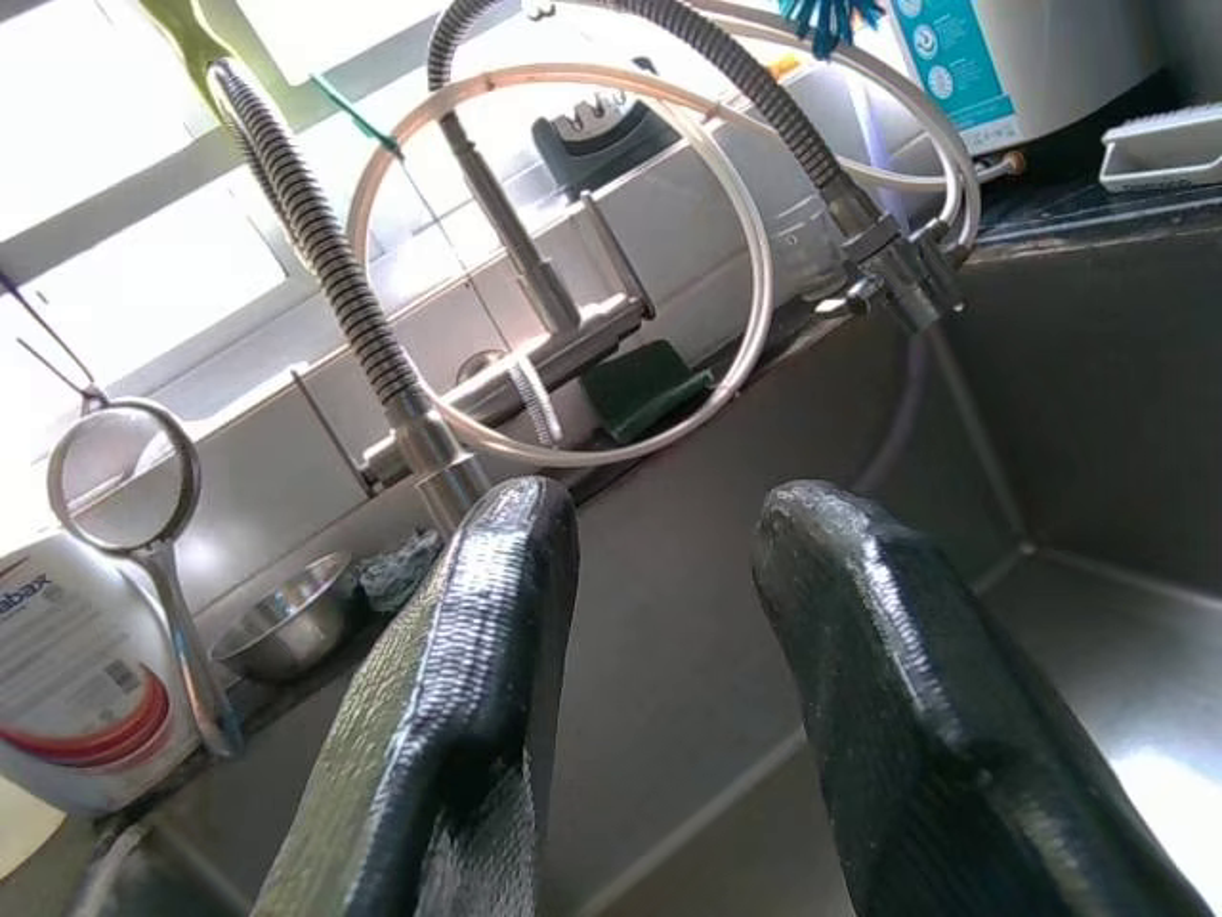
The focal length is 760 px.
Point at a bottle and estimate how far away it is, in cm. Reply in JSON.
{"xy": [96, 715], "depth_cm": 36.9}
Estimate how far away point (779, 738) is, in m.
0.501
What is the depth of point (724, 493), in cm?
46.4
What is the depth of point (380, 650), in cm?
6.5
